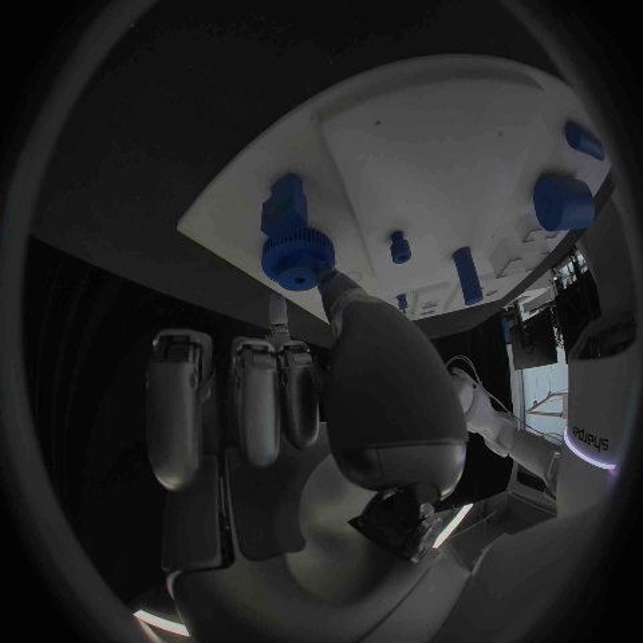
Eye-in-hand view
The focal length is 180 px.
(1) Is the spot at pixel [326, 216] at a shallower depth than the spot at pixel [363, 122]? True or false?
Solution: False
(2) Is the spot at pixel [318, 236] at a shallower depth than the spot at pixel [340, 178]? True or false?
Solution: False
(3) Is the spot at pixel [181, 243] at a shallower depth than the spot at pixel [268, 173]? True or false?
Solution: False
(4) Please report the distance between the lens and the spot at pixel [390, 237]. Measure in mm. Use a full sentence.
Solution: Along the camera's viewing axis, the spot at pixel [390, 237] is 112 mm out.
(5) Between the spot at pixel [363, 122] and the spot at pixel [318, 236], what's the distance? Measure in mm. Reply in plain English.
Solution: Straight-line distance, the spot at pixel [363, 122] to the spot at pixel [318, 236]: 75 mm.
